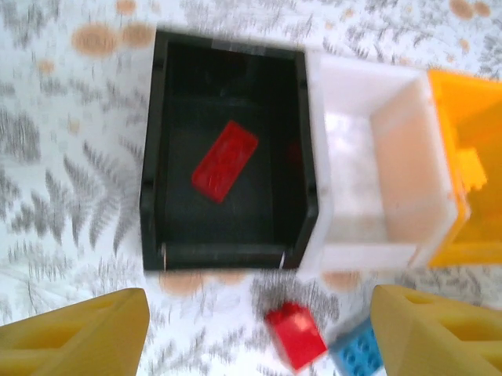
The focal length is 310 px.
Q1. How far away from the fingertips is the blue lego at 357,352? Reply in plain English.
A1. The gap between the jaw tips and the blue lego at 357,352 is about 0.207 meters.

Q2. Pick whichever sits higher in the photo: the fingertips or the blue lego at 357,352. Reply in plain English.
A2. In the photo, the fingertips appear higher than the blue lego at 357,352.

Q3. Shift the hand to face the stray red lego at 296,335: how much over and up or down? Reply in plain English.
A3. For the TCP to aim directly at the stray red lego at 296,335, the required in-plane correction is 0.031 meters to the right and 0.133 meters down.

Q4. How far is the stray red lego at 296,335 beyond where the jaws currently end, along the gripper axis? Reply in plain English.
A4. Along the gripper's pointing direction, the stray red lego at 296,335 lies ahead of the fingertips by 0.092 meters.

